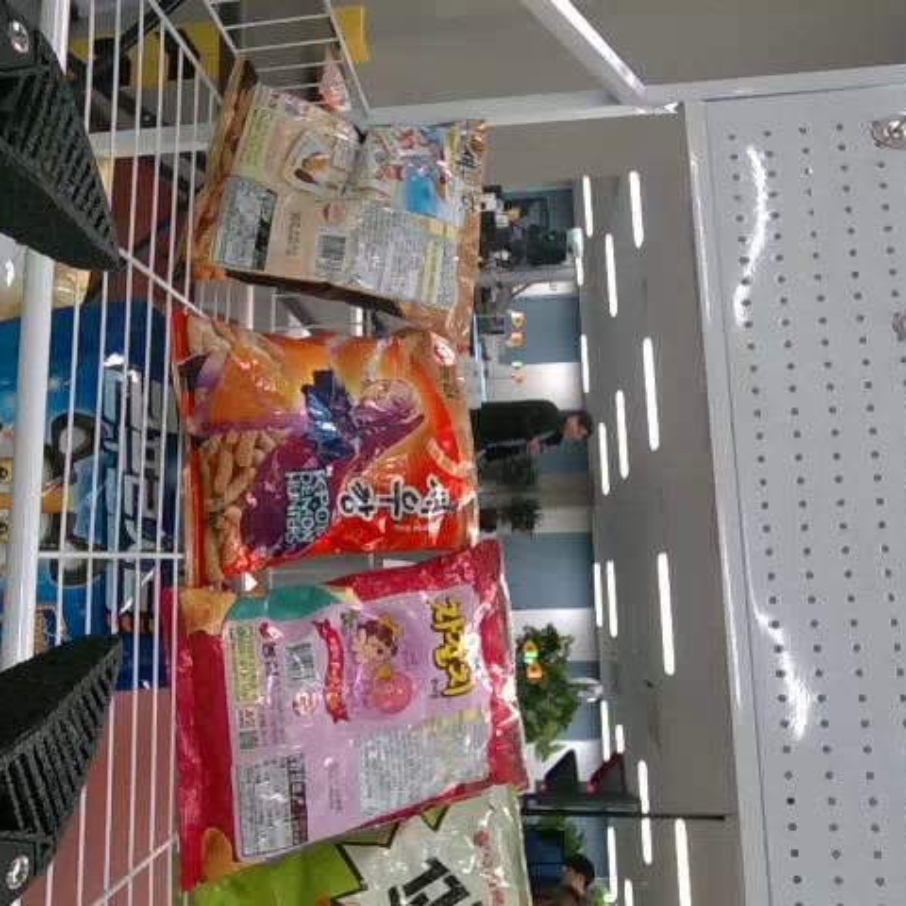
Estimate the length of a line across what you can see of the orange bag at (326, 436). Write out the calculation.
Physical size ≈ 19.6 cm
Edges: (187, 445), (469, 428)
Size in pixels = √((469 - 187)² + (445 - 428)²) = 283 px
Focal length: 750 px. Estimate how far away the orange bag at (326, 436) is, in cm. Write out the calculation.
Distance from the camera = focal length × physical size / size in pixels = 750 × 19.6 / 283 = 51.9 cm
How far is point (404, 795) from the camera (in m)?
0.47
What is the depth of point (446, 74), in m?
2.00
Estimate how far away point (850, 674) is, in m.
0.46
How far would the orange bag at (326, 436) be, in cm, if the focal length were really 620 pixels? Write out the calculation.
Distance from the camera = focal length × physical size / size in pixels = 620 × 19.6 / 283 = 42.9 cm
